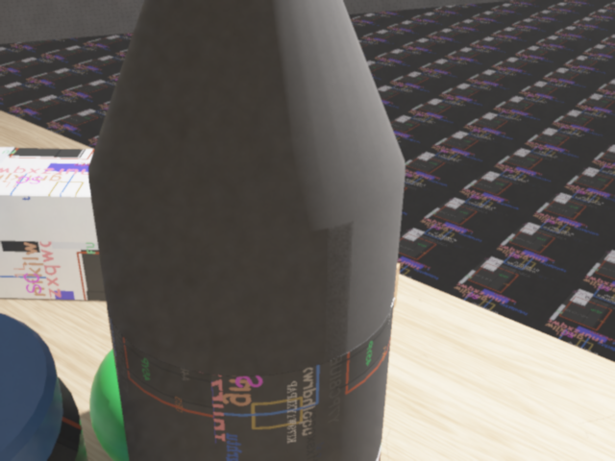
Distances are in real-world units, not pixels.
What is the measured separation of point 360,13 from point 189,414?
3.435 metres

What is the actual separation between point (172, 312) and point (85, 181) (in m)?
0.284

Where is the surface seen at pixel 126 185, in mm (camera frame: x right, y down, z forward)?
(-38, -9, 158)

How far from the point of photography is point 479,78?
2.688 m

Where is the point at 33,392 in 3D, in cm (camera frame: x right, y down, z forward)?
(-6.6, 3.9, 18.2)

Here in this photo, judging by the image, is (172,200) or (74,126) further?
(74,126)

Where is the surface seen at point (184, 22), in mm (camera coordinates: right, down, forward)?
(-24, -41, 149)

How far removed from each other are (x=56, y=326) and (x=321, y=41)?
0.325 m

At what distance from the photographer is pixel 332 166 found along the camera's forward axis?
0.510 ft

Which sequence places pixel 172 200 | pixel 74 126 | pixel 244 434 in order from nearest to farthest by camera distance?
pixel 172 200
pixel 244 434
pixel 74 126

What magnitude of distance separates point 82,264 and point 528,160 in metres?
1.821

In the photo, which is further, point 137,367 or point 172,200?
point 137,367

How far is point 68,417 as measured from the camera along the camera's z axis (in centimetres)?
19.9

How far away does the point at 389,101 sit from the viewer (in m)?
2.474

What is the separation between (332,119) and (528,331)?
0.311 m

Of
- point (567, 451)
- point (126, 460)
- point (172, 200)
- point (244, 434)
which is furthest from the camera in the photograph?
point (567, 451)

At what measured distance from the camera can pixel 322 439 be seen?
0.610ft

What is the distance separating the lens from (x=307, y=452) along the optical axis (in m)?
0.186

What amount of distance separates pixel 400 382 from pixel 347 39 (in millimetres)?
263

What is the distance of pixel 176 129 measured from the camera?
0.151m

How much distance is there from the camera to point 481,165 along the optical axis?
2056mm

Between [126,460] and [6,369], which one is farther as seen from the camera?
[126,460]

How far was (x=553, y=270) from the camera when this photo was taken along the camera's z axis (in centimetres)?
160.8
